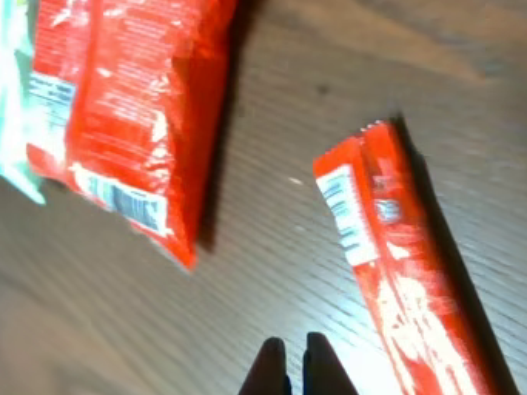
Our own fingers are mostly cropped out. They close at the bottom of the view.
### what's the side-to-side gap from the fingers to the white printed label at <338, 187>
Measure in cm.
1.8 right

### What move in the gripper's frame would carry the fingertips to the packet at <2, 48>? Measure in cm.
13.8 left, then 3.6 up, then 17.6 forward

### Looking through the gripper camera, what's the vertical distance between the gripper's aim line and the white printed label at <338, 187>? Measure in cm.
0.3 up

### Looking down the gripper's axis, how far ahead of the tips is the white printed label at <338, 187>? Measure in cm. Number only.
8.3

